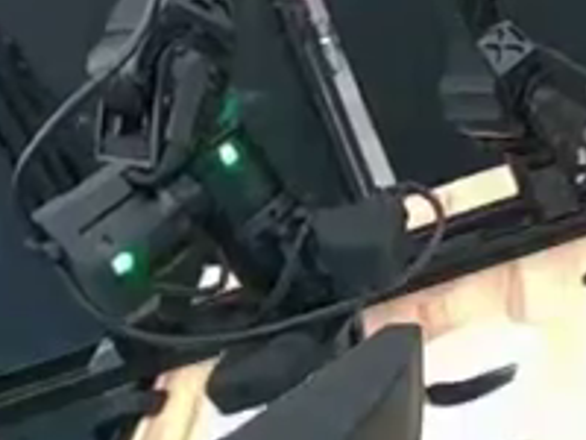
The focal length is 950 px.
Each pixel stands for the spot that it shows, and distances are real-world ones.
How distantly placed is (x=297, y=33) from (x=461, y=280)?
0.842m

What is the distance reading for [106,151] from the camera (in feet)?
1.857

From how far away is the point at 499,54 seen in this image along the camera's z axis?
0.679 metres

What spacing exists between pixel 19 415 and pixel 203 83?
0.453 meters

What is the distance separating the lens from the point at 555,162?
71.8 cm

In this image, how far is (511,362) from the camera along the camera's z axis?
0.632 m

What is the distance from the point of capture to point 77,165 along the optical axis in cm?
74.7

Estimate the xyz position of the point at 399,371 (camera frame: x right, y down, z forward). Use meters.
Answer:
(0.010, 0.014, 0.090)

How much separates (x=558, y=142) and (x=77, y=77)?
1013mm

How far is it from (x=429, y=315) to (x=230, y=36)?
284 millimetres

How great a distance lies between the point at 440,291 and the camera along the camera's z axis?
753mm

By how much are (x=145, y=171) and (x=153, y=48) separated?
0.068 metres

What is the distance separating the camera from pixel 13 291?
66.71 inches

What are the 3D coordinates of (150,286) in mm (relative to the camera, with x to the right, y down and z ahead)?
(-74, 36, 553)

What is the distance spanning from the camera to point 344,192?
1625mm

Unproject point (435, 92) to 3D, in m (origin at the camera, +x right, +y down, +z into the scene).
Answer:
(0.231, -0.206, 1.520)

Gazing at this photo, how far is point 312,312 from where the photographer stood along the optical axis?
1.907 ft

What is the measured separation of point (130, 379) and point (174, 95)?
35.9cm
